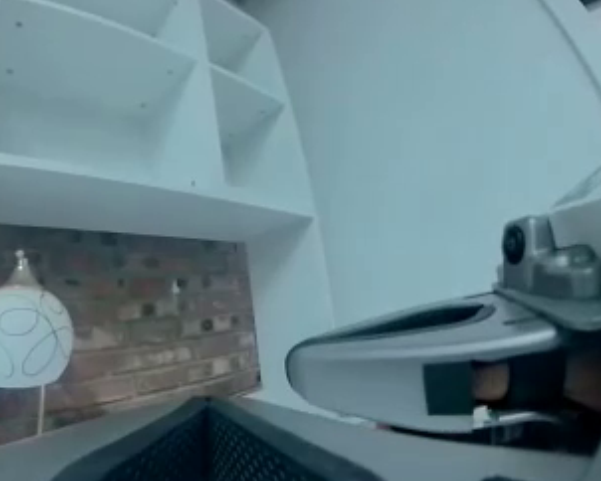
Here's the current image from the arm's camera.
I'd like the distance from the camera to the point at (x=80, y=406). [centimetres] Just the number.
45
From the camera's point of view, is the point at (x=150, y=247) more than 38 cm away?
yes
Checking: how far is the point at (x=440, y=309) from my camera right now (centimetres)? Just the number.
16
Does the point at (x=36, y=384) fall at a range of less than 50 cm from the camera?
yes
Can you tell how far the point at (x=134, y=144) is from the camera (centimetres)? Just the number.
63
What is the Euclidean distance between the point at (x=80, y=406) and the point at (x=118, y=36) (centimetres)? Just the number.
75
